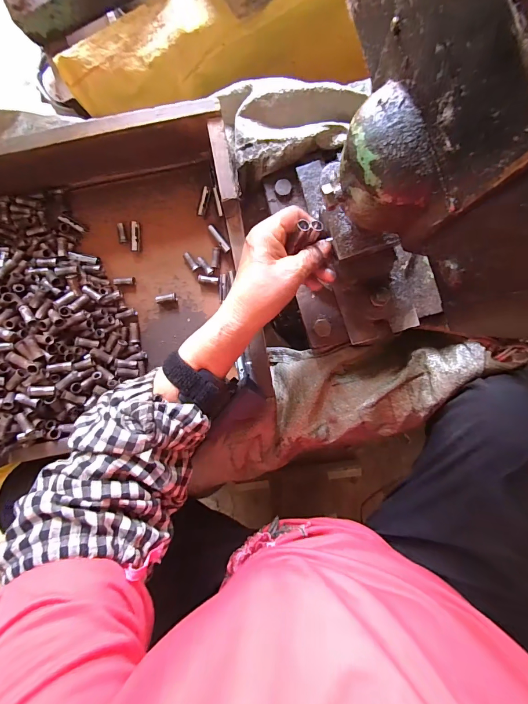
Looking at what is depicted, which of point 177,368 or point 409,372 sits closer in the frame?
point 177,368

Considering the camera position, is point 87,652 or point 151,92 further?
point 151,92

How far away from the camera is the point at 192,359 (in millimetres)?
295

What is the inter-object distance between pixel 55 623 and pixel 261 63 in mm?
654

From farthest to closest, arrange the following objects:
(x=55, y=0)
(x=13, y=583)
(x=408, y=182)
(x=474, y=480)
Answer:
(x=55, y=0)
(x=474, y=480)
(x=13, y=583)
(x=408, y=182)

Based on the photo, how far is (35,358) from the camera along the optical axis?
1.208 feet

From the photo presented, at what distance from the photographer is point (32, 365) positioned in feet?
1.190

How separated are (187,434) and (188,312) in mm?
176

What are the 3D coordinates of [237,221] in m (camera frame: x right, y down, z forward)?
(-0.030, -0.148, 0.367)

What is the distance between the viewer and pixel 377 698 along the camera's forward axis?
0.222m

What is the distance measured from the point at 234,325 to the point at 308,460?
610 mm

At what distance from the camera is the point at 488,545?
35.1 centimetres

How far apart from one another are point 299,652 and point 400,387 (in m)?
0.262

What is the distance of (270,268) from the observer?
287 millimetres

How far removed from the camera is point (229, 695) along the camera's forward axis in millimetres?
223

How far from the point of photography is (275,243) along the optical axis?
28.8cm

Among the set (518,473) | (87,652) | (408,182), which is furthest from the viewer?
(518,473)

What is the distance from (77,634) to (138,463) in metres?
0.109

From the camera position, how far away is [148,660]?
24.1cm

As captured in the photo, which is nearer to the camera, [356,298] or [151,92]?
[356,298]

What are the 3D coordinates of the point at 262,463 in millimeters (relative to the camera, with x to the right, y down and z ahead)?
(-2, 139, 449)

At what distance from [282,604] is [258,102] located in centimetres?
47.6

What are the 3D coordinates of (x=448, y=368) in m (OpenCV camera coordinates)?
(0.208, 0.015, 0.385)
